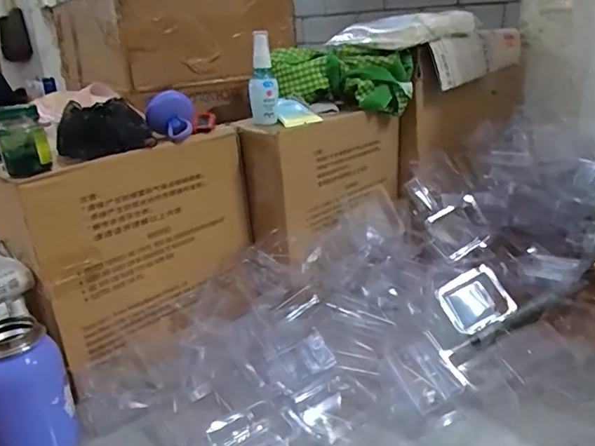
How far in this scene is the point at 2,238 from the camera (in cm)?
61.3

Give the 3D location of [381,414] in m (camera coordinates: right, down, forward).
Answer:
(0.090, 0.204, 0.539)

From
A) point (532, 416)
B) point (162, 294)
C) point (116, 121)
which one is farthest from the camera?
point (162, 294)

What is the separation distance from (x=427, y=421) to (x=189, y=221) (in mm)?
378

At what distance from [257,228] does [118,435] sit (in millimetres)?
304

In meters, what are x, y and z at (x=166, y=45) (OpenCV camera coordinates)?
(-0.214, -0.292, 0.846)

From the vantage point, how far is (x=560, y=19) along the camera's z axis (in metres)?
0.952

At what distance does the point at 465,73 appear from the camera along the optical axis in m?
0.858

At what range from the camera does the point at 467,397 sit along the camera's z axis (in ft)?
1.809

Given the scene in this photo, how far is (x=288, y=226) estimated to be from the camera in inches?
27.63

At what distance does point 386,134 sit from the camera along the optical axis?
83.0cm

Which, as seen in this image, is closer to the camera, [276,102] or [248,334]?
[248,334]

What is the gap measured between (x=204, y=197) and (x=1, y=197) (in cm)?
23.1

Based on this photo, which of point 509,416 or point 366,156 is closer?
point 509,416

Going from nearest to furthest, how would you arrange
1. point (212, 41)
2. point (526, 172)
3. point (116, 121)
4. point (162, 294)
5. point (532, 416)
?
point (532, 416)
point (116, 121)
point (162, 294)
point (526, 172)
point (212, 41)

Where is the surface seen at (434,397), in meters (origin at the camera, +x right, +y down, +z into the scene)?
(0.151, 0.192, 0.553)

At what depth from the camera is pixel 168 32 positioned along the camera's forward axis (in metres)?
0.849

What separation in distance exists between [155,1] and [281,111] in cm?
29.4

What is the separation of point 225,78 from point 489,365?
2.128ft

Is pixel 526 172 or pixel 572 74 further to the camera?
pixel 572 74

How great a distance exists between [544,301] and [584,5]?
593 mm

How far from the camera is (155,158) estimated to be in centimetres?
61.9

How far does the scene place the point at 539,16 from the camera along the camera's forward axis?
97.8cm
